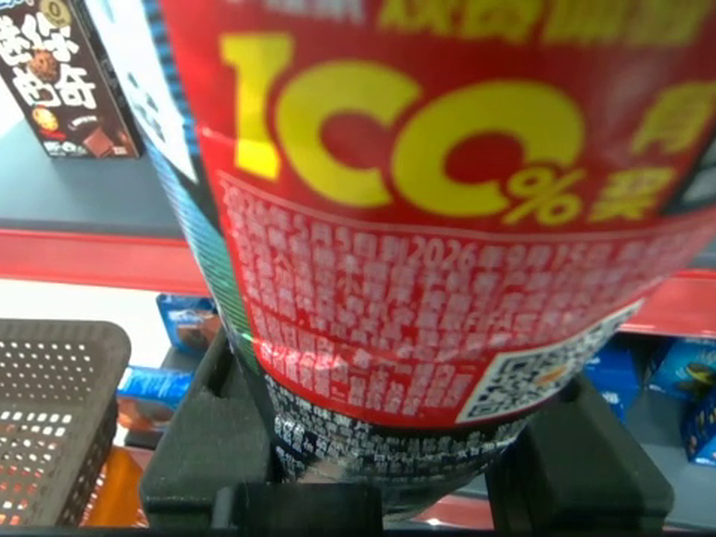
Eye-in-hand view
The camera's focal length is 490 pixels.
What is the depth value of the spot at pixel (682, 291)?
Approx. 28.3 cm.
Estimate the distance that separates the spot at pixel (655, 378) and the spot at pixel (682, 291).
Approx. 35.3 cm.
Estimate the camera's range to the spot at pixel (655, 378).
Approx. 57.6 cm.
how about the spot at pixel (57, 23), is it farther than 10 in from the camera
Yes.
